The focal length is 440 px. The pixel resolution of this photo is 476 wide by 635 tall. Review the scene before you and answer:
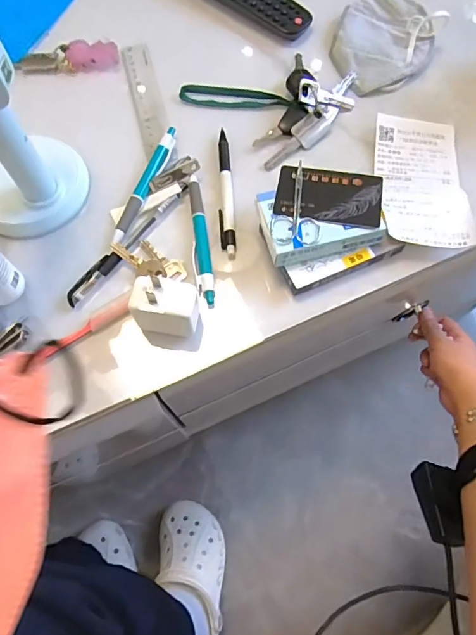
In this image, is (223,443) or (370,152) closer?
(370,152)

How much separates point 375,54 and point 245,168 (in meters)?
0.194

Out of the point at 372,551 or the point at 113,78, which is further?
the point at 372,551

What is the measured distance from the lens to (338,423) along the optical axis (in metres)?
0.846

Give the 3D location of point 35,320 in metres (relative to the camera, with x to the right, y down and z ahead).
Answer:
(-0.167, 0.003, 0.364)

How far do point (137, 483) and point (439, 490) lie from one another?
0.553 m

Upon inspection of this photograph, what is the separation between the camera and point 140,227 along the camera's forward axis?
38.7 cm

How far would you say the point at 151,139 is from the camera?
429 mm

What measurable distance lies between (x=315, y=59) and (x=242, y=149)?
0.473 ft

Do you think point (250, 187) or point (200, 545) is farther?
point (200, 545)

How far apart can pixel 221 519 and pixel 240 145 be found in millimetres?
639

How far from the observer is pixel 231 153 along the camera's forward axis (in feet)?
1.353

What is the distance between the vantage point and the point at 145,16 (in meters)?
0.479

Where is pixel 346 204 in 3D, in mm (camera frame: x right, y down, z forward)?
(87, -91, 355)

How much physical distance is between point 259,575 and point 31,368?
2.302 feet

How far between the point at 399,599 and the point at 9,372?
2.481ft

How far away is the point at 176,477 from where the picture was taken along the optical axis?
2.634 ft

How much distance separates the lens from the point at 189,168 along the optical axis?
0.396 m

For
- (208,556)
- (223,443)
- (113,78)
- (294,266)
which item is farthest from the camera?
(223,443)

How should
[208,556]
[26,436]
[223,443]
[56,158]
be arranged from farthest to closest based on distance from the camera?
1. [223,443]
2. [208,556]
3. [56,158]
4. [26,436]

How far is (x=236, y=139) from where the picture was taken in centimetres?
41.9

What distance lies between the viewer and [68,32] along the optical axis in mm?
476

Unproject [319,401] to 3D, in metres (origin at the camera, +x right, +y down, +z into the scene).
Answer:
(0.158, 0.163, 0.860)
